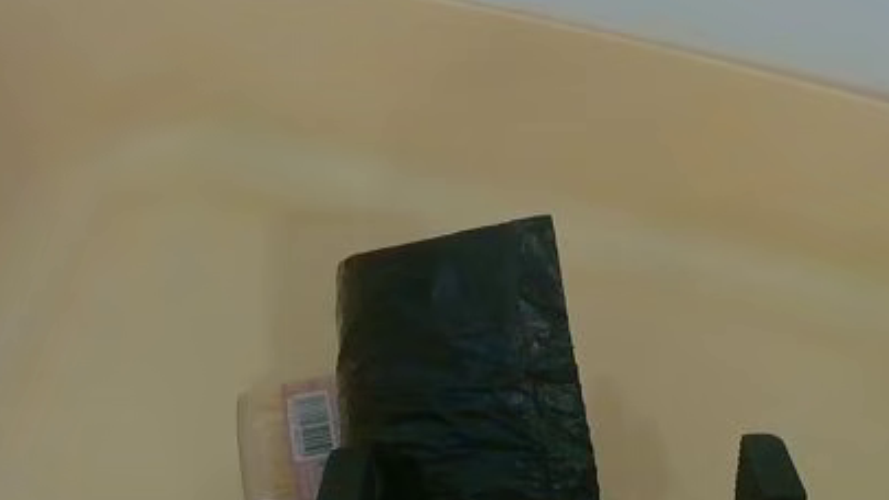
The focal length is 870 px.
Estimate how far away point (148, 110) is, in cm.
29.1
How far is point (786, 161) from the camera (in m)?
0.274
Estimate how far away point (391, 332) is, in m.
0.176
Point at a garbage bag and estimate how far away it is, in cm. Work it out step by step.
Position in the image: (455, 371)
Opposite edges: (375, 458), (586, 430)
Apparent size = √((586 − 375)² + (458 − 430)²) = 213 px
True size ≈ 4.2 cm
Distance from the camera = focal length × true size / apparent size = 870 × 4.2 / 213 = 17.2 cm
